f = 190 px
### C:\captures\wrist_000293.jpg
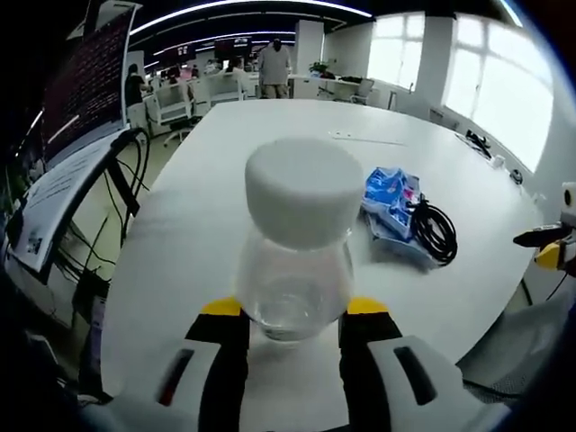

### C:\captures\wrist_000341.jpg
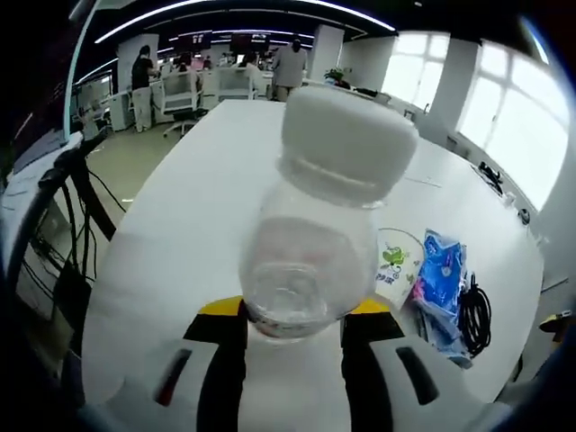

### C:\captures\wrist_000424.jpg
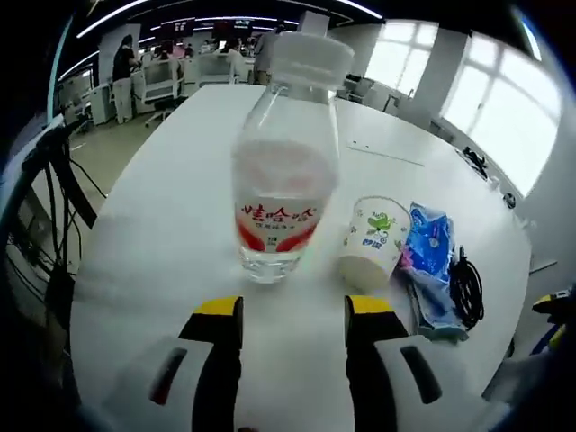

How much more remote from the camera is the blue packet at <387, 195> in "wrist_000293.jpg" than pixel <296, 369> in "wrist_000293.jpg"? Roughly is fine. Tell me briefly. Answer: 144 mm.
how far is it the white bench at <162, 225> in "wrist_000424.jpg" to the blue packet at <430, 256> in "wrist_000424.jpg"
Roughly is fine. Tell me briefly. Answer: 321 mm or so.
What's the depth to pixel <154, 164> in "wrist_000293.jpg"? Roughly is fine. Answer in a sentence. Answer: The depth is 1871 mm.
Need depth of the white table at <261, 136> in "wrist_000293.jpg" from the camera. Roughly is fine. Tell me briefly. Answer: Approximately 489 mm.
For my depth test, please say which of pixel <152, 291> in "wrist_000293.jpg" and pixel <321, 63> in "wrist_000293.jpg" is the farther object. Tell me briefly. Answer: Looks like pixel <321, 63> in "wrist_000293.jpg".
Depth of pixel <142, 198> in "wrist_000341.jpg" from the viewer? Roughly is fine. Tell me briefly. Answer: Close to 237 mm.
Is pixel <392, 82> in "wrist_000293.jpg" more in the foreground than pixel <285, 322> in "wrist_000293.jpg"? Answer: no
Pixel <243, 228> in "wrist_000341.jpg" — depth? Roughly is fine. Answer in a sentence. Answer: That's 233 mm.
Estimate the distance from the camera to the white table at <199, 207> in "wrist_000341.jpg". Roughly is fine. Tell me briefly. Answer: Looks like 245 mm.
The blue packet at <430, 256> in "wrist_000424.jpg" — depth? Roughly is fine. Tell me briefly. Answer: Somewhere near 186 mm.
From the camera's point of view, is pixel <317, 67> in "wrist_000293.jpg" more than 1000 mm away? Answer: yes
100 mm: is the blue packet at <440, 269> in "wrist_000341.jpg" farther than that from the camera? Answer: yes
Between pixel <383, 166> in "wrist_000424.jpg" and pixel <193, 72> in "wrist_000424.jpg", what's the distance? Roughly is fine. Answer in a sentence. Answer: It's about 2427 mm.
